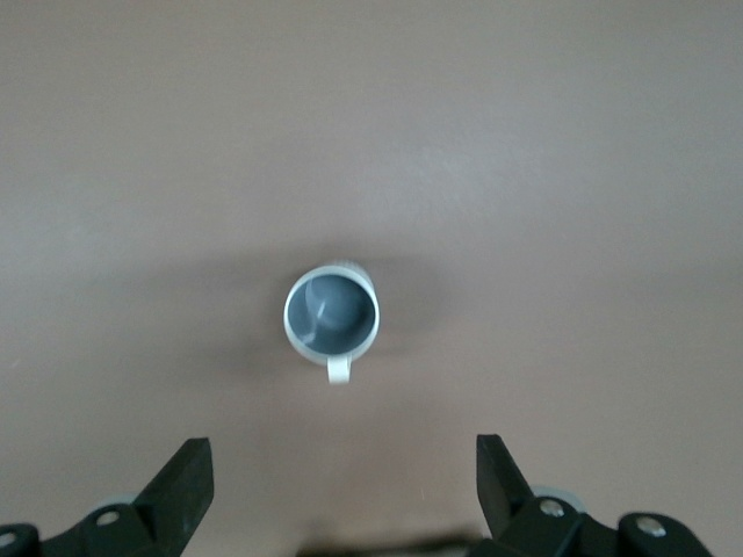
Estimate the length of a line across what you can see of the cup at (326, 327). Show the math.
True span ~ 9.2 cm
Opposite edges: (301, 354), (371, 281)
Span in the image = sqrt((371 - 301)**2 + (354 - 281)**2) = 101 px
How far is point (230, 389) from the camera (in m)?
0.497
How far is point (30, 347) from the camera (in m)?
0.491
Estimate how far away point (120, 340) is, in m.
0.490
